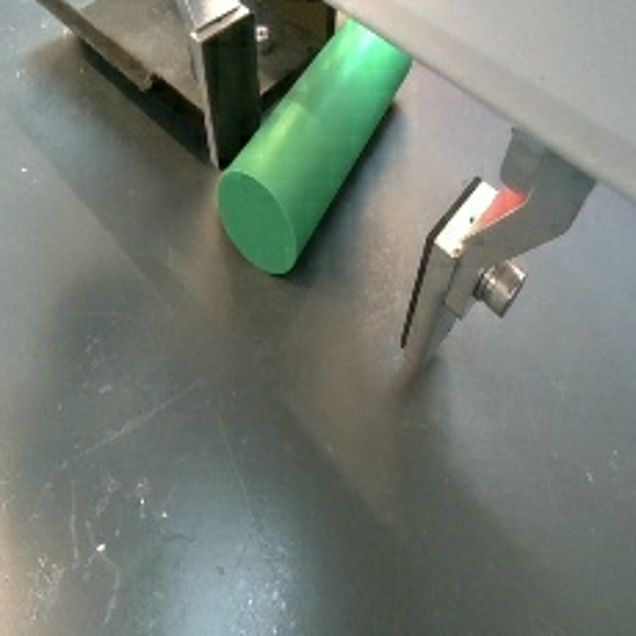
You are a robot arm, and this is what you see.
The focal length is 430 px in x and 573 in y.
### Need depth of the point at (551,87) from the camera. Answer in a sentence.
From where the picture was taken, the point at (551,87) is about 63 mm away.

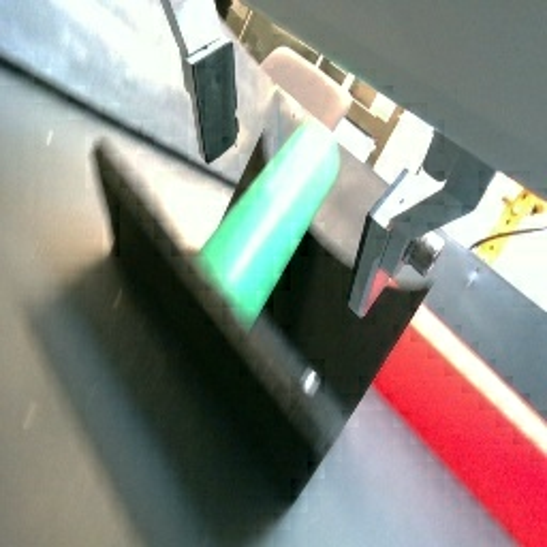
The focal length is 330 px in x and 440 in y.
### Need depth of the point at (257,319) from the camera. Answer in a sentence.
From where the picture was taken, the point at (257,319) is about 194 mm away.

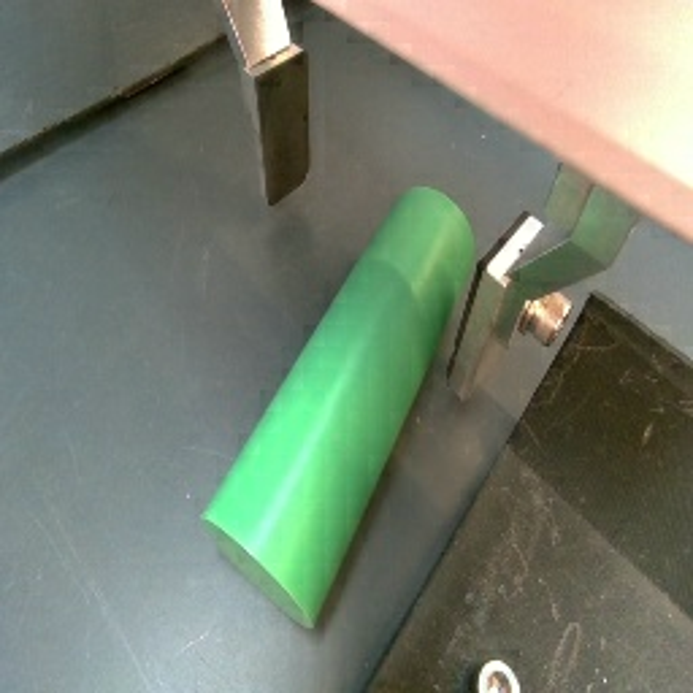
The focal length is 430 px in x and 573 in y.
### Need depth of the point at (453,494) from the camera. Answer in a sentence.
From where the picture was taken, the point at (453,494) is about 126 mm away.

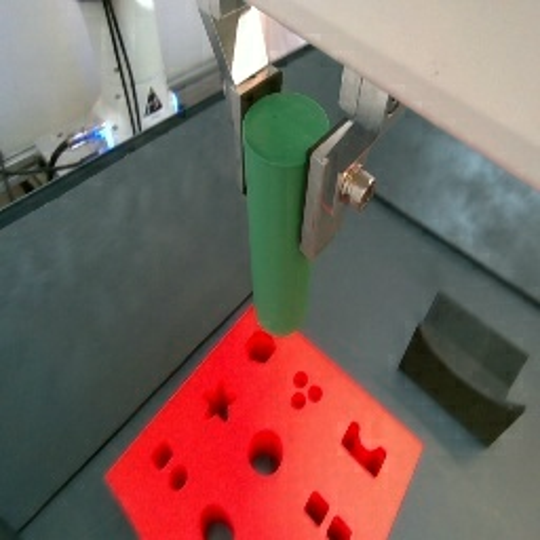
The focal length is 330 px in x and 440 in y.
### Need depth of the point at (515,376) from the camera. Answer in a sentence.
From where the picture was taken, the point at (515,376) is about 422 mm away.

